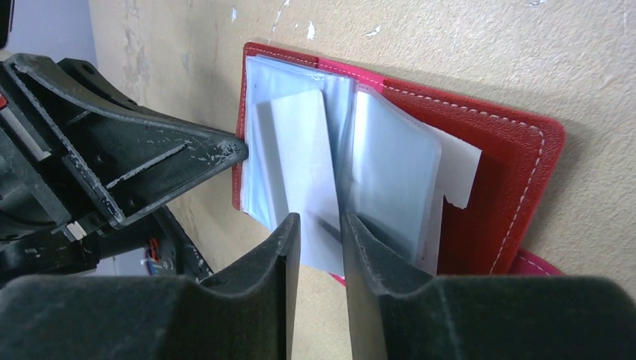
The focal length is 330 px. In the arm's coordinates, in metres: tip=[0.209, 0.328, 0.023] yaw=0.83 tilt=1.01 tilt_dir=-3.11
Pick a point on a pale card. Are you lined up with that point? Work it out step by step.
Pale card: pixel (299, 157)
Where the gripper would land if lowered vertically: (320, 218)
Gap right in the picture ≈ -0.014 m
Gap up in the picture ≈ 0.027 m
Picture right, in the arm's axes = (cos(yaw), sin(yaw)) = (cos(0.83), sin(0.83)) = (0.675, 0.738)
Picture up, in the arm's axes = (-sin(yaw), cos(yaw)) = (-0.738, 0.675)
Move = gap right · picture right + gap up · picture up = -0.014 · (0.675, 0.738) + 0.027 · (-0.738, 0.675) = (-0.029, 0.008) m
New position = tip + move = (0.209, 0.328) + (-0.029, 0.008) = (0.180, 0.336) m
Distance to move = √((-0.029)² + 0.008²) = 0.030 m
Lined up (within 0.02 m)? 0.030 ≥ 0.02, so no
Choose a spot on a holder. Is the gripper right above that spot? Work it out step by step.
Holder: pixel (510, 172)
Where the gripper would land if lowered vertically: (320, 218)
Gap right in the picture ≈ 0.073 m
Gap up in the picture ≈ 0.031 m
Picture right, in the arm's axes = (cos(yaw), sin(yaw)) = (cos(0.83), sin(0.83)) = (0.675, 0.738)
Picture up, in the arm's axes = (-sin(yaw), cos(yaw)) = (-0.738, 0.675)
Move = gap right · picture right + gap up · picture up = 0.073 · (0.675, 0.738) + 0.031 · (-0.738, 0.675) = (0.026, 0.075) m
New position = tip + move = (0.209, 0.328) + (0.026, 0.075) = (0.235, 0.403) m
Distance to move = √(0.026² + 0.075²) = 0.079 m
Lined up (within 0.02 m)? 0.079 ≥ 0.02, so no
